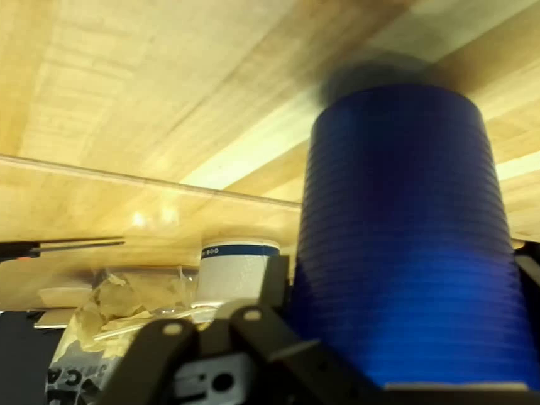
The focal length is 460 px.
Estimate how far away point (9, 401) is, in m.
5.118
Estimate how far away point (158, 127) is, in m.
0.198
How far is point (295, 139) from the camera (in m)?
0.212
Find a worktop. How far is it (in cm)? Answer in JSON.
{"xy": [130, 82], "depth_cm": 16.2}
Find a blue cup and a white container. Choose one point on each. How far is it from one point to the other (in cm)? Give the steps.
Blue cup: pixel (403, 207), depth ≈ 13.4 cm
White container: pixel (234, 275), depth ≈ 42.8 cm
Gap in the image plane ≈ 11.2 cm
Depth gap = 42.8 − 13.4 = 29.4 cm
Total distance = √(gap in the image plane² + depth gap²) = √(11.2² + 29.4²) = 31.5 cm
